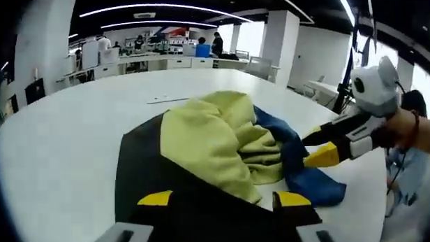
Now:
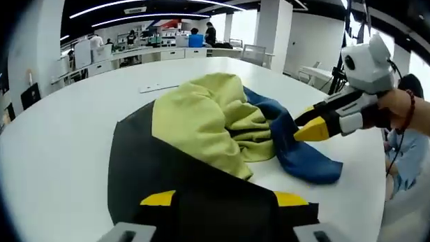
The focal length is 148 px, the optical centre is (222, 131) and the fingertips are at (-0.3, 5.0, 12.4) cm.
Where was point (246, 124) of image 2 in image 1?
[257, 147]
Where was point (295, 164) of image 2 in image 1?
[302, 187]
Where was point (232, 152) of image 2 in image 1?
[243, 177]
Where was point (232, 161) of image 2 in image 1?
[242, 186]
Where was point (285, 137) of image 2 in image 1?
[294, 160]
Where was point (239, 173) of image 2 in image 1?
[249, 197]
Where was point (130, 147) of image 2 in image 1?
[137, 161]
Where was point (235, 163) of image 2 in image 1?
[246, 187]
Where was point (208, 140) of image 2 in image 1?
[219, 164]
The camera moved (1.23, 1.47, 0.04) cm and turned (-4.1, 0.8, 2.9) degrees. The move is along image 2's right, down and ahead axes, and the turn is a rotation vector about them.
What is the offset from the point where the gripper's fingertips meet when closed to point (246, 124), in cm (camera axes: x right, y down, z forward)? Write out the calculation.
Match in image 1: (257, 147)
Lens distortion: small
Without the rotation = (257, 147) rotated by (4.1, -0.8, -2.9) degrees = (255, 135)
Parallax in y = 135 - 124 = 11 px
Pixels from centre = 135 - 131 = 4 px
Depth = (focal length × move down - pixels from centre × move ahead) / parallax = (148 × 1.47 - 4 × 0.04) / 11 = (217.56 - 0.16) / 11 = 217.4 / 11 = 19.8 cm
Right of the camera = (x - centre x) × depth / focal length = (246 - 222) × 19.8 / 148 = 3.2 cm
Down from the camera = (y - centre y) × depth / focal length = (124 - 131) × 19.8 / 148 = -0.9 cm
Offset = (right, down, depth) - fingertips = (3.2, -0.9, 19.8) - (-0.3, 5.0, 12.4) = (3.5, -5.9, 7.4) cm
Between the fingers? no
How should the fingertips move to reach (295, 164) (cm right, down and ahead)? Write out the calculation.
Match in image 1: (302, 187)
Lens distortion: too large to triangulate
Depth ≈ 17.7 cm
Right of the camera ≈ 9.8 cm
Down from the camera ≈ 4.4 cm
Offset = (right, down, depth) - fingertips = (9.8, 4.4, 17.7) - (-0.3, 5.0, 12.4) = (10.1, -0.6, 5.3) cm
Between the fingers? no
